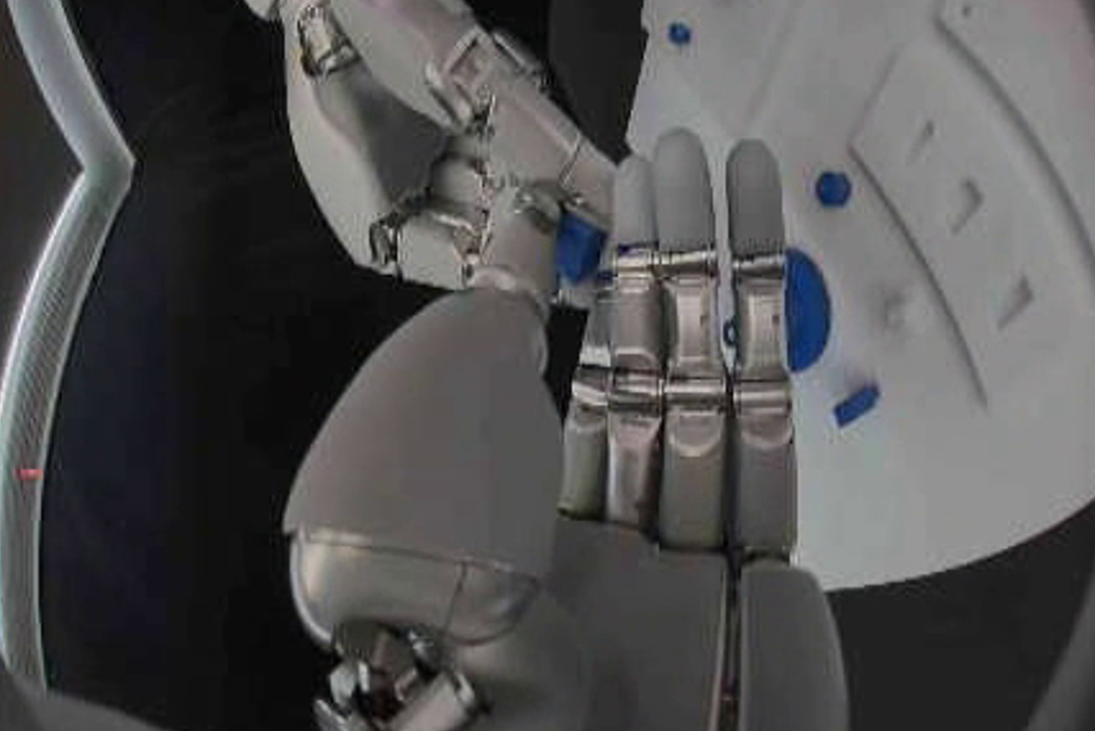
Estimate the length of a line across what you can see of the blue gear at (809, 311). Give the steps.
Actual size ≈ 4.8 cm
Edges: (809, 257), (809, 368)
Size in the image = 368 - 257 = 111 px
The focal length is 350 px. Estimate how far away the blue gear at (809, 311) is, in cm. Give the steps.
Distance = focal length * actual size / size in the image = 350 * 4.8 / 111 = 15.1 cm
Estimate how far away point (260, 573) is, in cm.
43.5
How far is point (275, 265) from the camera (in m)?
0.740
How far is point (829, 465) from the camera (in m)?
0.162
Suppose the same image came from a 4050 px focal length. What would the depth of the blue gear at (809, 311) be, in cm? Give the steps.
Distance = focal length * actual size / size in the image = 4050 * 4.8 / 111 = 175.1 cm
